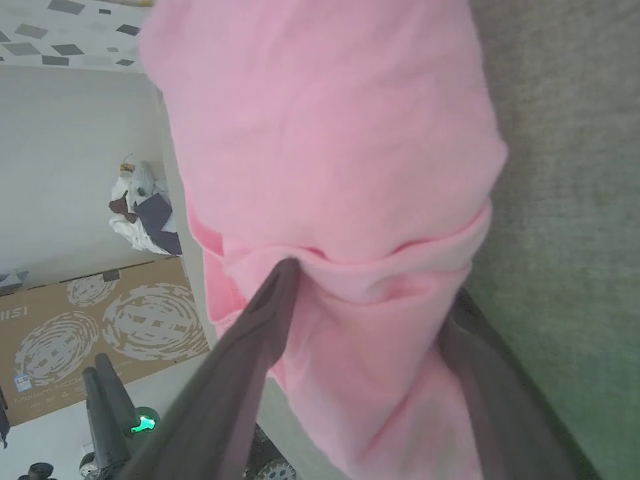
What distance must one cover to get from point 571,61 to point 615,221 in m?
0.036

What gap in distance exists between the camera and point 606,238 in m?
0.066

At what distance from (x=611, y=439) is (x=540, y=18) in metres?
0.101

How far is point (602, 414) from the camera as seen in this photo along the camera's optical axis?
7.2 cm

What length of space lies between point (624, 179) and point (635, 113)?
1.3 cm

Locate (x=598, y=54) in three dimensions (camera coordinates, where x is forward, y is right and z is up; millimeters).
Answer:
(61, 57, 38)

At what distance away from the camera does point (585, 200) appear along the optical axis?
6.8 cm

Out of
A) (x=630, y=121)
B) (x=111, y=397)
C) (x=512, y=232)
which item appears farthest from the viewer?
(x=111, y=397)

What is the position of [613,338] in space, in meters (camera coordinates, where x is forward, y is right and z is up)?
(0.068, 0.066, -0.022)

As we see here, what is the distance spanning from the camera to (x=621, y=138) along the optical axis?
60 millimetres

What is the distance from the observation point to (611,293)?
6.7 centimetres

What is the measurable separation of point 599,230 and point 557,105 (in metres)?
0.030

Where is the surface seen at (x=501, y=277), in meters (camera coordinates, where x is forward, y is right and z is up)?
(0.089, 0.052, -0.011)

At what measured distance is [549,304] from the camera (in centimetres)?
7.9

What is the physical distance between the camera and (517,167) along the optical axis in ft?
0.257

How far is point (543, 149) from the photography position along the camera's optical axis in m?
0.073

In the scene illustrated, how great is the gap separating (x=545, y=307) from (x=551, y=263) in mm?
12

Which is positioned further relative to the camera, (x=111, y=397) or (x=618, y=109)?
(x=111, y=397)

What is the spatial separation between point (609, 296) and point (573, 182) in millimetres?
27

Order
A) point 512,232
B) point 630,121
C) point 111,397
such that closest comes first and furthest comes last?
point 630,121 → point 512,232 → point 111,397

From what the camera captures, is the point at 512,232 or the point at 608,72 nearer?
the point at 608,72

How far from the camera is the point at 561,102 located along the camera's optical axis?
0.223 feet
